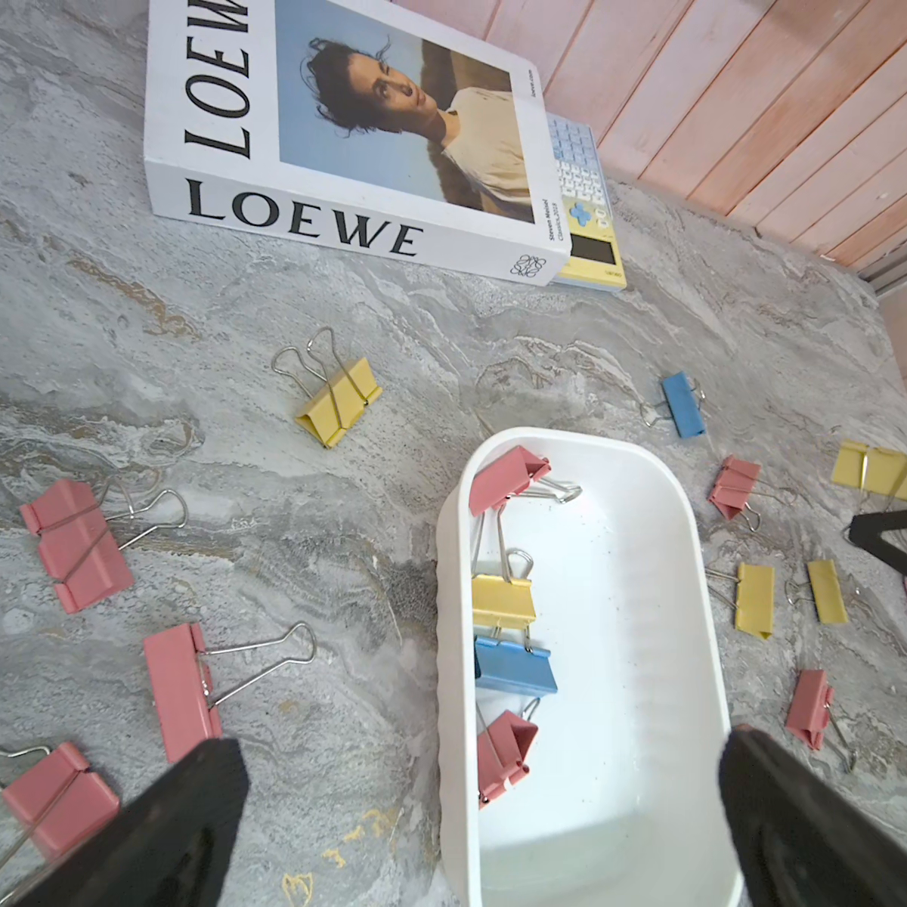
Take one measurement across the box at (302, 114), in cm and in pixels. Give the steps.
True span ≈ 26.1 cm
Opposite edges: (147, 86), (554, 160)
Span in pixels = √((554 - 147)² + (160 - 86)²) = 414 px
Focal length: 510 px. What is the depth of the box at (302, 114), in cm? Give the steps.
Distance = focal length × true span / span in pixels = 510 × 26.1 / 414 = 32.2 cm
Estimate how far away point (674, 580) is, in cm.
32.2
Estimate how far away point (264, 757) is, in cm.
24.2
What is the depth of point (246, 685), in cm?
24.6
